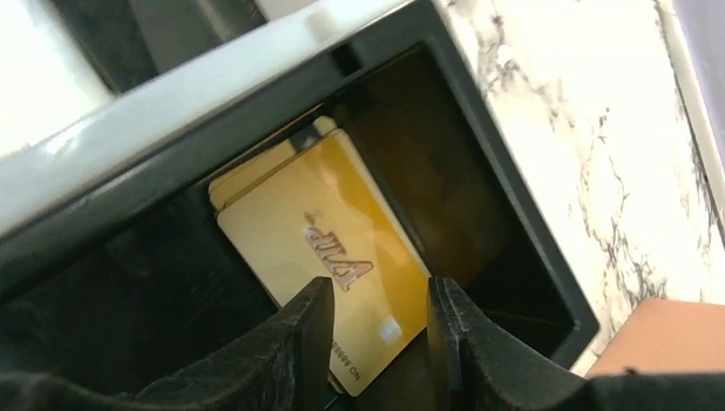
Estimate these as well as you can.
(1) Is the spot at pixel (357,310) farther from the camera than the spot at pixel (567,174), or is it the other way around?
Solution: spot at pixel (567,174)
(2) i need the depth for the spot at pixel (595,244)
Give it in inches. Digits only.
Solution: 11.0
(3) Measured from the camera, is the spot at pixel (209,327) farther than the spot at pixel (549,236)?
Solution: Yes.
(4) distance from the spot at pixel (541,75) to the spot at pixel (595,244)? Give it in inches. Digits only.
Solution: 3.9
